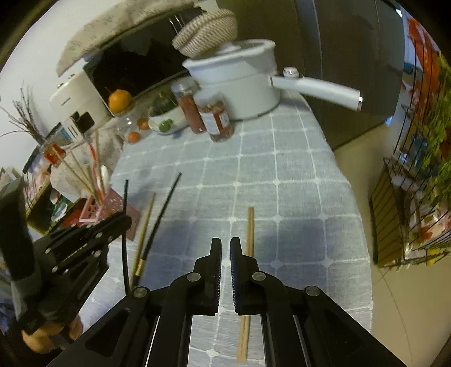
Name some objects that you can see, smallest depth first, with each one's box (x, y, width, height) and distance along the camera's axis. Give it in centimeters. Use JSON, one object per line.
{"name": "wooden chopstick", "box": [236, 207, 19, 155], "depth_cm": 16.4}
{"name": "white electric pot", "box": [183, 39, 180, 81], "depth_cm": 29.1}
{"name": "glass spice jar", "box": [193, 89, 40, 52], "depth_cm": 30.7}
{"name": "wooden chopstick", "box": [130, 192, 26, 92], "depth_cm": 32.4}
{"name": "glass spice jar", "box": [171, 77, 35, 57], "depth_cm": 32.6}
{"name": "orange fruit", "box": [108, 89, 24, 24], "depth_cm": 38.7}
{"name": "green fruit", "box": [158, 119, 15, 14], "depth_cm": 39.3}
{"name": "white bowl", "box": [148, 106, 40, 29], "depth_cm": 41.2}
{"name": "orange fruit", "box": [127, 131, 14, 13], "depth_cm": 50.1}
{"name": "orange fruit", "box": [137, 117, 13, 13], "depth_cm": 51.8}

